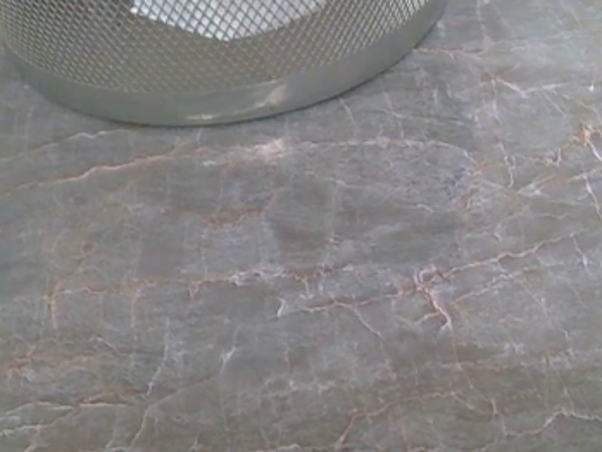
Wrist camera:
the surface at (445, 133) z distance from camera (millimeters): 250
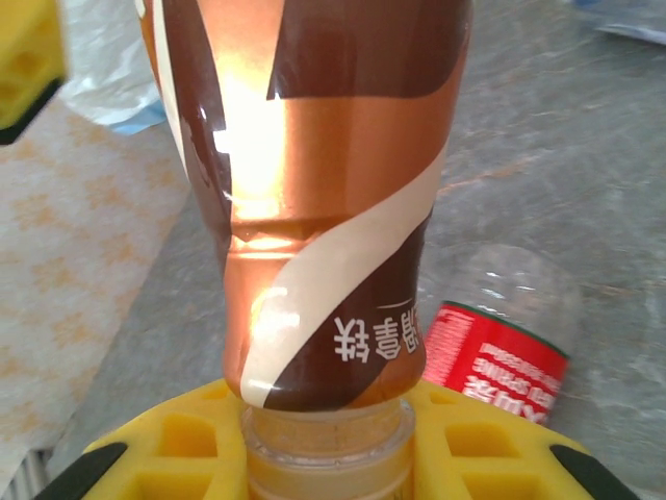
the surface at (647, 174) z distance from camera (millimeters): 224
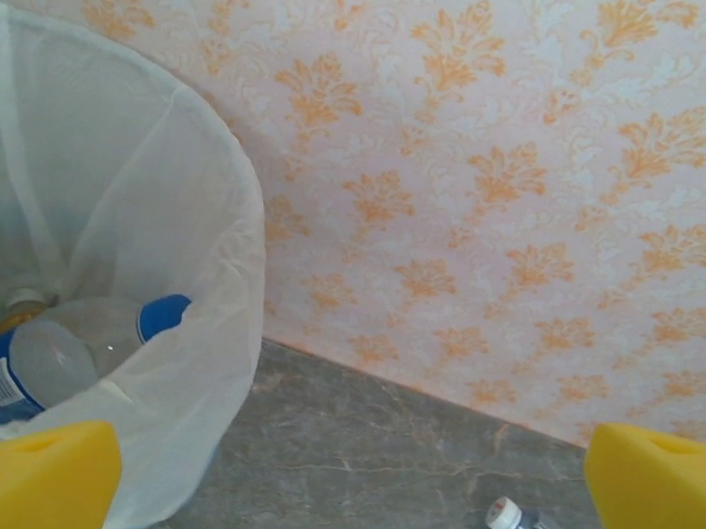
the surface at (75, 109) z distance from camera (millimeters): 296
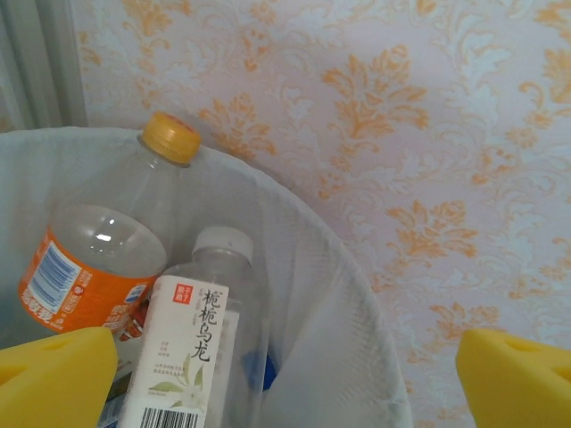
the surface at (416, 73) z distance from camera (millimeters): 171
